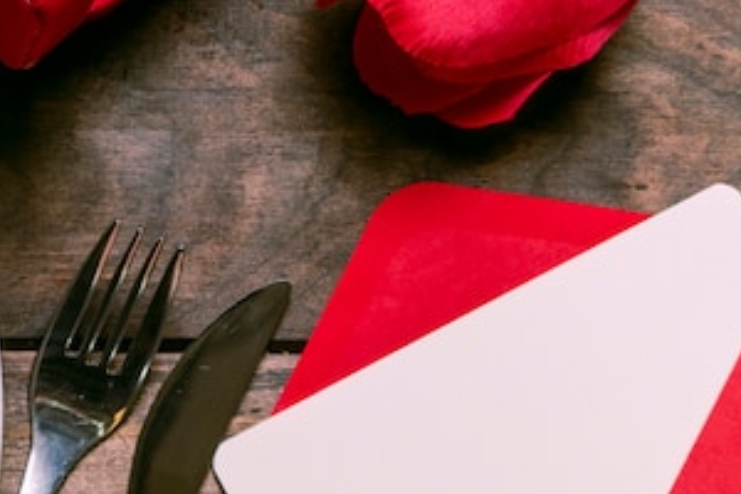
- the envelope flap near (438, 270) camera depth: 51.5 cm
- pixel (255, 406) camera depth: 50.9 cm
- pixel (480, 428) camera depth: 51.3 cm
